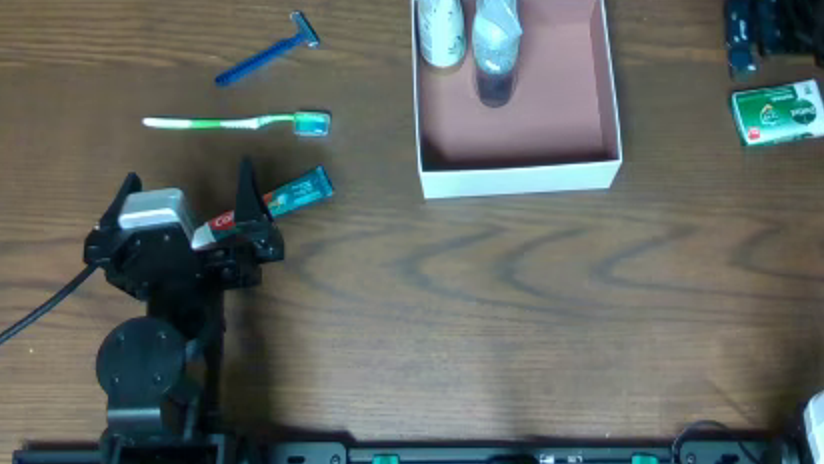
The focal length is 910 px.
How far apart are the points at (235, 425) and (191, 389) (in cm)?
10.5
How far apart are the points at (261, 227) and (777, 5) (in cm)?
45.5
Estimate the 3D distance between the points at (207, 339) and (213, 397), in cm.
4.2
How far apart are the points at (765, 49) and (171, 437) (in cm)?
53.5
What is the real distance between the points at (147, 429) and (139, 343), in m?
0.06
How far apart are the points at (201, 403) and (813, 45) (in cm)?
54.7
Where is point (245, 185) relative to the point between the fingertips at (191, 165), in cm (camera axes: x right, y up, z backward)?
5.3, -1.4, 3.3
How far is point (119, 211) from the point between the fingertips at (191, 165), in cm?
6.9
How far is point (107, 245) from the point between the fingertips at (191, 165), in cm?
9.7
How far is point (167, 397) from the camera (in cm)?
59.1
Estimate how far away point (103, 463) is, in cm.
64.0
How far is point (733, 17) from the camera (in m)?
0.78
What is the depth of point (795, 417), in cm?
71.6
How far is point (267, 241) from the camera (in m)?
0.71
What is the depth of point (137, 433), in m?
0.61
